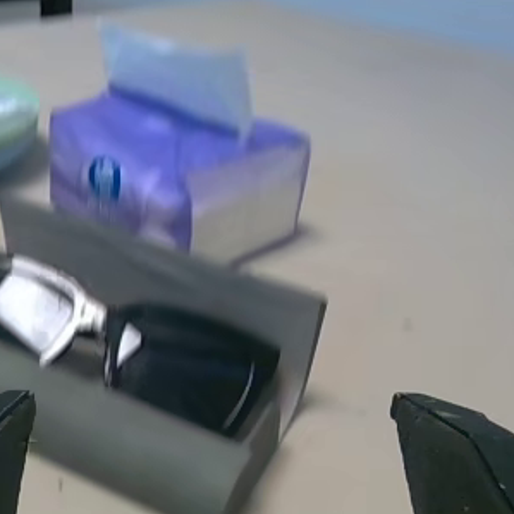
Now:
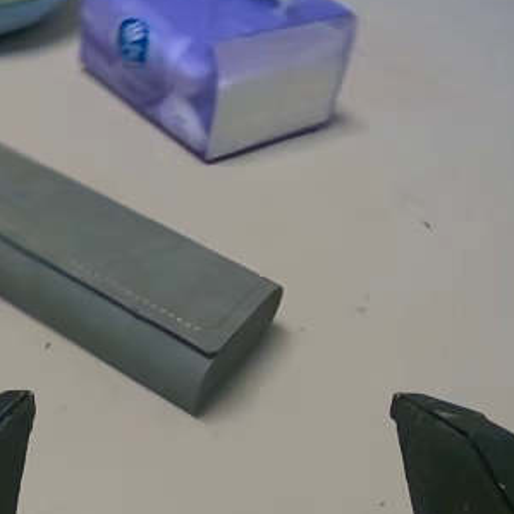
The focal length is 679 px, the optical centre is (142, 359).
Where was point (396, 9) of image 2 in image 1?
[332, 128]
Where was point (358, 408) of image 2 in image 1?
[383, 513]
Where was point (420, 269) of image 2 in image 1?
[410, 365]
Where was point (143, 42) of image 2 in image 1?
[115, 178]
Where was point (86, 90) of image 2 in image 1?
hidden
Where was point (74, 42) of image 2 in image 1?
[44, 185]
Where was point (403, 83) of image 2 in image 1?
[354, 192]
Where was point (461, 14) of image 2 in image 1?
[391, 127]
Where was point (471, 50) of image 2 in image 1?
[408, 158]
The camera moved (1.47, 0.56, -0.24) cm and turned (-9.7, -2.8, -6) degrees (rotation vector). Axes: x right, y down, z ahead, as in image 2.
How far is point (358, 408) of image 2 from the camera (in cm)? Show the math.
Same point in image 1: (383, 513)
Lens distortion: small
With the camera's turn undone = (383, 513) rotated by (9.7, 2.8, 6) degrees = (403, 423)
Disparity in x = 403 - 358 = 45 px
Pixels from centre = 403 - 142 = 261 px
Depth = (focal length * move right - pixels from centre * move ahead) / disparity = (679 * 1.47 - 261 * (-0.24)) / 45 = (998.13 - (-62.64)) / 45 = 1060.77 / 45 = 23.6 cm
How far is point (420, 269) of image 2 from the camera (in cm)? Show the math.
Same point in image 1: (410, 365)
Lens distortion: small
With the camera's turn undone = (410, 365) rotated by (9.7, 2.8, 6) degrees = (456, 279)
Disparity in x = 456 - 420 = 36 px
Pixels from centre = 456 - 142 = 314 px
Depth = (focal length * move right - pixels from centre * move ahead) / disparity = (679 * 1.47 - 314 * (-0.24)) / 36 = (998.13 - (-75.36)) / 36 = 1073.49 / 36 = 29.8 cm
